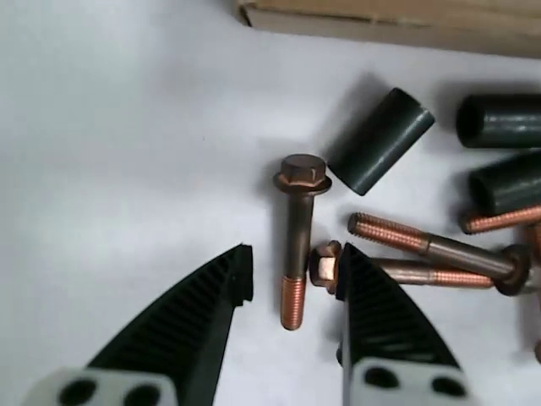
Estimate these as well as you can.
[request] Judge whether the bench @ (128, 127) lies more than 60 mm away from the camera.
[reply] Yep
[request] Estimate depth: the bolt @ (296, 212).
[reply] Roughly 144 mm
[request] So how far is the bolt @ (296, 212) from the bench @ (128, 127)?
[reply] Roughly 71 mm
